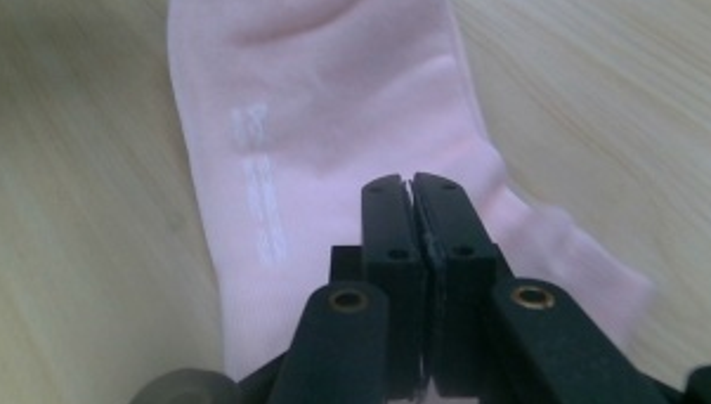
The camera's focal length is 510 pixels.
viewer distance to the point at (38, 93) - 16.5 centimeters
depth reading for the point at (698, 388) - 5.6 centimeters
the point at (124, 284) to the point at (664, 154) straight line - 15.7 centimeters
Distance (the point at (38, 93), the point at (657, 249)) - 19.1 centimeters
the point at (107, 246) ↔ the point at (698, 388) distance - 13.2 centimeters
